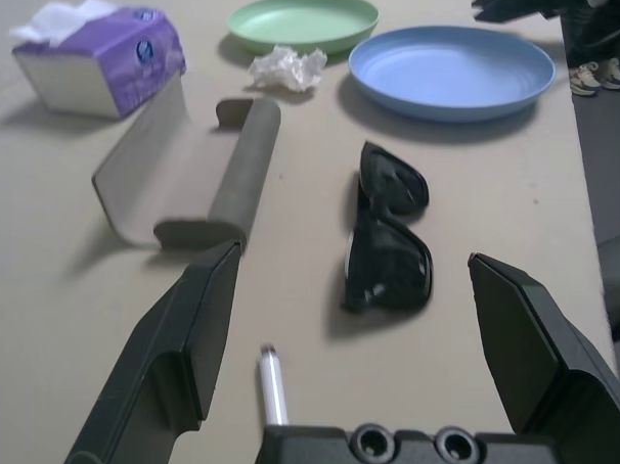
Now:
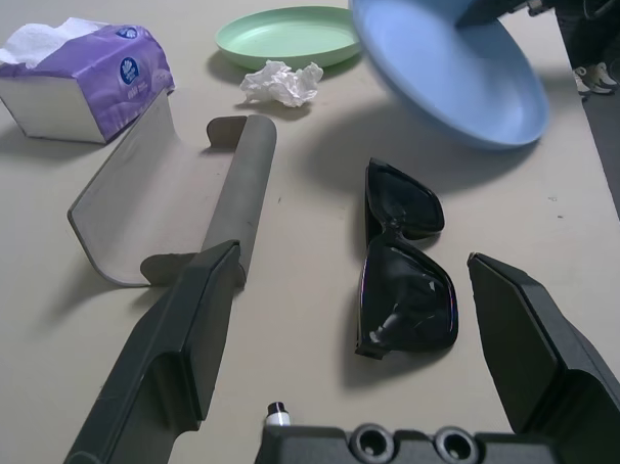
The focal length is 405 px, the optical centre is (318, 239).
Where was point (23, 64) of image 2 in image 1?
[46, 43]
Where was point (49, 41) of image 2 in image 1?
[71, 21]
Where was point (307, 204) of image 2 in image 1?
[305, 181]
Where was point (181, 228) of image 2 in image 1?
[190, 198]
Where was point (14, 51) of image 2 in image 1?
[39, 29]
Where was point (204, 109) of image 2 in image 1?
[213, 90]
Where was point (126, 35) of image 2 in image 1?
[142, 17]
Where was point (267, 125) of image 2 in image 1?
[272, 108]
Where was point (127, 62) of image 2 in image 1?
[143, 43]
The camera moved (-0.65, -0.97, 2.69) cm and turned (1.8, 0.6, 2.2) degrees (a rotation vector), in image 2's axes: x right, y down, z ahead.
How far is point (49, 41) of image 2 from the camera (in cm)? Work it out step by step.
Same point in image 1: (71, 21)
Lens distortion: small
Corrected for the turn = (71, 21) rotated by (-1.8, -0.6, -2.2) degrees = (61, 45)
Disparity in x = 61 - 49 = 12 px
Pixels from centre = 61 - 318 = -257 px
Depth = (focal length * move right - pixels from centre * move ahead) / disparity = (405 * (-0.65) - (-257) * 2.69) / 12 = (-263.25 - (-691.33)) / 12 = 428.08 / 12 = 35.7 cm
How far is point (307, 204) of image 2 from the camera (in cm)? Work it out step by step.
Same point in image 1: (305, 181)
Lens distortion: small
Corrected for the turn = (305, 181) rotated by (-1.8, -0.6, -2.2) degrees = (299, 195)
Disparity in y = 195 - 204 = -9 px, too small to triangulate
Depth ~ 28.5 cm
